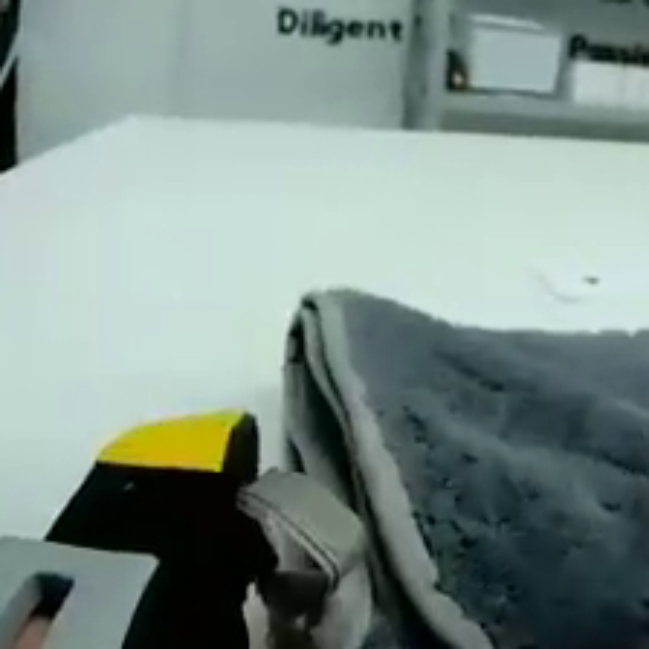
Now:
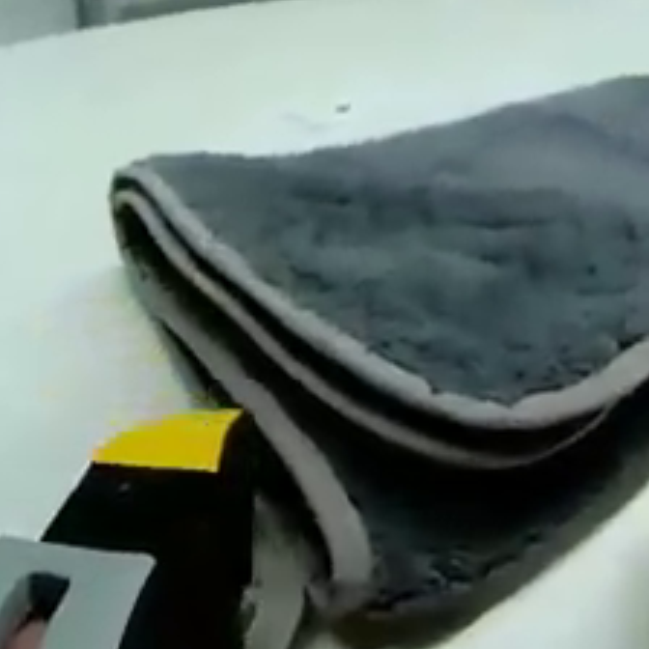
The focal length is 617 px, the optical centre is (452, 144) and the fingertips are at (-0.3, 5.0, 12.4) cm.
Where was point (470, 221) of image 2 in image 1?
[610, 456]
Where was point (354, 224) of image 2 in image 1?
[495, 413]
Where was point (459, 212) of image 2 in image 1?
[607, 442]
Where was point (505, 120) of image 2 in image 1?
out of view
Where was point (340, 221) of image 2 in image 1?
[481, 404]
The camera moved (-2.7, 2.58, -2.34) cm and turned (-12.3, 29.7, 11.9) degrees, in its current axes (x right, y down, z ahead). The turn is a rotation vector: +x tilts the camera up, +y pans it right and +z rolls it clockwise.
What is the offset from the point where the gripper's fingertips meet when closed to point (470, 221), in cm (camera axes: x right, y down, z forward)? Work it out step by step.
In image 1: (610, 456)
Lens distortion: too large to triangulate
Depth ≈ 19.0 cm
Right of the camera = (x - centre x) * depth / focal length = (470 - 452) * 19.0 / 617 = 0.6 cm
Down from the camera = (y - centre y) * depth / focal length = (221 - 144) * 19.0 / 617 = 2.4 cm
From the fingertips = (right, down, depth) - fingertips = (0.6, 2.4, 19.0) - (-0.3, 5.0, 12.4) = (0.9, -2.6, 6.6) cm
Between the fingers? no
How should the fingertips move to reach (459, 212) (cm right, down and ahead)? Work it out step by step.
In image 1: (607, 442)
Lens distortion: too large to triangulate
Depth ≈ 19.4 cm
Right of the camera = (x - centre x) * depth / focal length = (459 - 452) * 19.4 / 617 = 0.2 cm
Down from the camera = (y - centre y) * depth / focal length = (212 - 144) * 19.4 / 617 = 2.1 cm
From the fingertips = (right, down, depth) - fingertips = (0.2, 2.1, 19.4) - (-0.3, 5.0, 12.4) = (0.5, -2.9, 7.0) cm
Between the fingers? no
